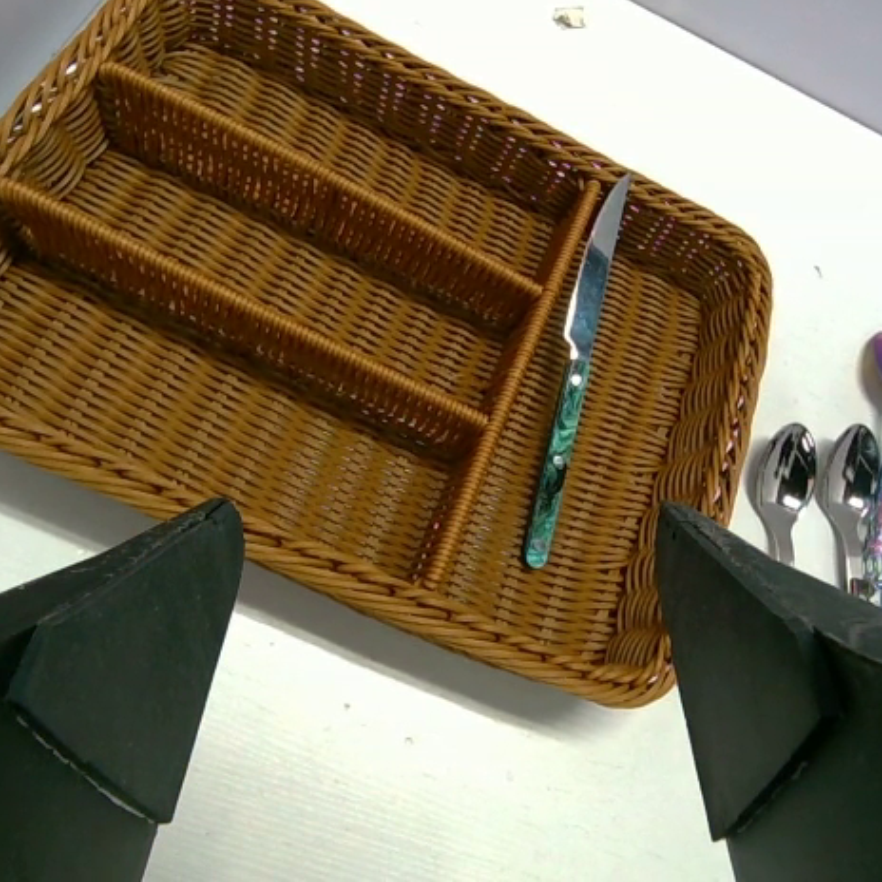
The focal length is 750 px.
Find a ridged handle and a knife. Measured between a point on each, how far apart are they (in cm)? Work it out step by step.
Ridged handle: pixel (544, 521), depth: about 39.7 cm
Knife: pixel (597, 255), depth: about 42.5 cm
Offset in the image plane: about 15.2 cm
Depth offset = 42.5 - 39.7 = 2.8 cm
Distance = sqrt(offset in the image plane^2 + depth offset^2) = sqrt(15.2^2 + 2.8^2) = 15.5 cm
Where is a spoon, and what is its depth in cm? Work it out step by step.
Position in the image: (787, 464)
Opposite edges: (757, 489), (810, 496)
Size in the image = sqrt((810 - 757)^2 + (496 - 489)^2) = 53 px
Physical size: about 3.3 cm
Distance from the camera = focal length * physical size / size in the image = 750 * 3.3 / 53 = 46.7 cm
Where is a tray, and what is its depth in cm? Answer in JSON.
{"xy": [251, 263], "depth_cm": 41.1}
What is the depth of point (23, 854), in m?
0.082
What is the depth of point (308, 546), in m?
0.316
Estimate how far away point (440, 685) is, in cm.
37.4
